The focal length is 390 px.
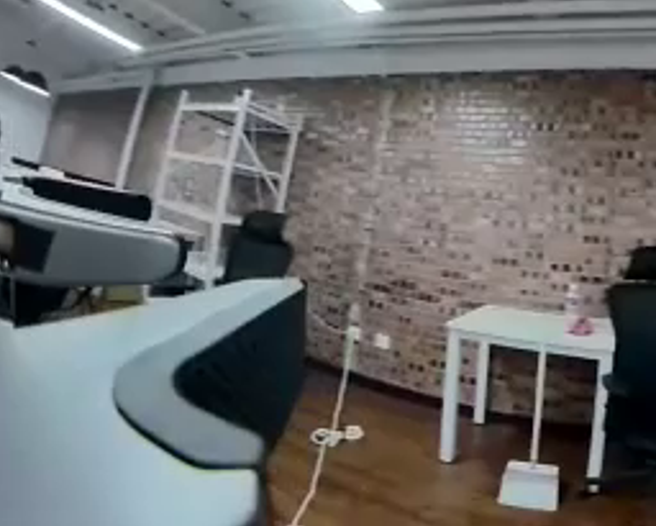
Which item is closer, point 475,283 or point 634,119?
point 634,119

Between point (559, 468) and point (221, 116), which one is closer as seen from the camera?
point (559, 468)

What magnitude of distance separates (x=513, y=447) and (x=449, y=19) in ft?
8.492

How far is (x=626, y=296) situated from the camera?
4.979 feet

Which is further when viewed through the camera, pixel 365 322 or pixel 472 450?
pixel 365 322

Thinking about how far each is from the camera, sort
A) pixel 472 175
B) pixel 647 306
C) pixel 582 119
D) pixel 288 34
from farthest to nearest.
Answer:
1. pixel 288 34
2. pixel 472 175
3. pixel 582 119
4. pixel 647 306

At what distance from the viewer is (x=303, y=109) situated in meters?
3.256

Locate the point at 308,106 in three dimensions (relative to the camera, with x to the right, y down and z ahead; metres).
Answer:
(-0.224, -1.245, 3.218)

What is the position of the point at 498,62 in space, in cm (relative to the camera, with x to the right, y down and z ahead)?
(104.9, -129.9, 216.9)

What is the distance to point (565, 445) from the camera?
1.967 meters

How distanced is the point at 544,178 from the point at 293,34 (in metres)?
2.204

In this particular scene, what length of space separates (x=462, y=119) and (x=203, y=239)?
2.686 meters

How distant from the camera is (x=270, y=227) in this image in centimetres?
228.4

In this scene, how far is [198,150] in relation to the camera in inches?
160.65

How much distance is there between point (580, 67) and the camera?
1.815 metres

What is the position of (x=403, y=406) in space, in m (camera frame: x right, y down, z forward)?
(0.418, 0.925, 2.619)

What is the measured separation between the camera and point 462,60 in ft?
7.679

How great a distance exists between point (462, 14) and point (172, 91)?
3.892 meters

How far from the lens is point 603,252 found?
6.067 feet

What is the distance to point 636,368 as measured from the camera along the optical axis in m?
1.469

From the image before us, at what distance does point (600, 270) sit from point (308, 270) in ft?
6.821

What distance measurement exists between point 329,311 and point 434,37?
208.3 cm

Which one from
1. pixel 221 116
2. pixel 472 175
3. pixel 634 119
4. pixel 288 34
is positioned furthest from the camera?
pixel 221 116
